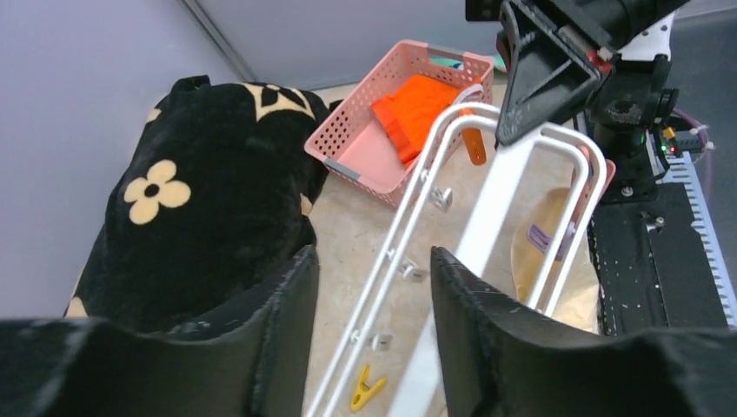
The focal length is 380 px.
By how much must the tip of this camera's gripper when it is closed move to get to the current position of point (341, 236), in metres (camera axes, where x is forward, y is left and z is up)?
(0.486, 0.055, -0.028)

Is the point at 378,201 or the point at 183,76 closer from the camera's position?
the point at 378,201

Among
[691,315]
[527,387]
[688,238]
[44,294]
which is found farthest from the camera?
[44,294]

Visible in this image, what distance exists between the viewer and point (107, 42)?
0.650 metres

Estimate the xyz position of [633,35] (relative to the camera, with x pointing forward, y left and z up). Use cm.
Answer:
(29.6, -20.6, 13.8)

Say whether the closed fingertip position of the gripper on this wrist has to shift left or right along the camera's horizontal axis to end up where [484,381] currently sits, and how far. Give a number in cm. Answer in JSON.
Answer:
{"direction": "right", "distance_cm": 2.2}

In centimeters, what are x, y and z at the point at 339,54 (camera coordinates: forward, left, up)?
(86.8, 8.2, 35.8)

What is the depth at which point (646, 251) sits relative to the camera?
461 mm

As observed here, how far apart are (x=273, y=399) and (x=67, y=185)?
69.0 cm

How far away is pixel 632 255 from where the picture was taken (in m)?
0.465

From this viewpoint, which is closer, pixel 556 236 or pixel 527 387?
pixel 527 387

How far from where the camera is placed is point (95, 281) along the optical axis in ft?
1.543

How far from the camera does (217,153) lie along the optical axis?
1.833ft

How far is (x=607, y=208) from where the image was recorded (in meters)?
0.506

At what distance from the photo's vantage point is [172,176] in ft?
1.742

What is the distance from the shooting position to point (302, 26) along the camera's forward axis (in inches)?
32.18

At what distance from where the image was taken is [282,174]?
1.950 ft

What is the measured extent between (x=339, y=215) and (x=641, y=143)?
464 mm

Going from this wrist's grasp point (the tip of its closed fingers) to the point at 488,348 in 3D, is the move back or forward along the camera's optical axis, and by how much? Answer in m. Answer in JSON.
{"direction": "back", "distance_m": 0.077}

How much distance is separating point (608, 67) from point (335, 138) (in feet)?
1.613

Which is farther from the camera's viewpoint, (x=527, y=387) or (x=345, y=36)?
(x=345, y=36)

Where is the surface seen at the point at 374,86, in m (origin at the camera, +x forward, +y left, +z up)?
(0.711, 0.001, 0.231)

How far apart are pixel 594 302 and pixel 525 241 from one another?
179mm

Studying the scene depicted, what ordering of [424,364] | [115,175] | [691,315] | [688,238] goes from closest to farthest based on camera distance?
[424,364] → [691,315] → [688,238] → [115,175]

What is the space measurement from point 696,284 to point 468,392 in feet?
1.590

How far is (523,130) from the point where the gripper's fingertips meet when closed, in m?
0.189

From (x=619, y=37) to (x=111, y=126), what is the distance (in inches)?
29.44
